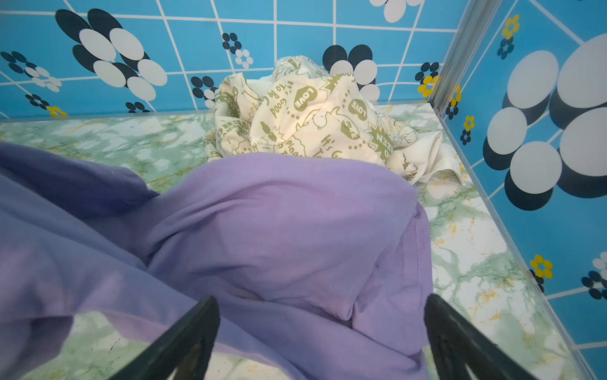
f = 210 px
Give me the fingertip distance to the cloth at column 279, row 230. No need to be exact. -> I estimate 12 centimeters.
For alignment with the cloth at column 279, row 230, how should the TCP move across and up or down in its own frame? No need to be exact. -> It's 4 centimeters to the left and 4 centimeters down in the gripper's frame.
